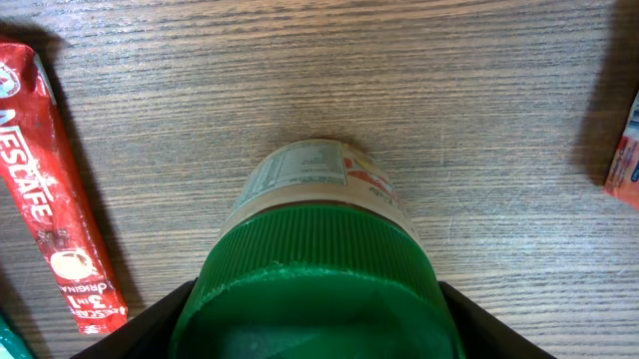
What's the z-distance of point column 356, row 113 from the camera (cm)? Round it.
13
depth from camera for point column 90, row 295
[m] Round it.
0.16
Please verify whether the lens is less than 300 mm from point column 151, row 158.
yep
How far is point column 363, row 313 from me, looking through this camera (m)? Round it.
0.06
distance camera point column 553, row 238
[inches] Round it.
6
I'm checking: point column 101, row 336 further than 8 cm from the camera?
yep
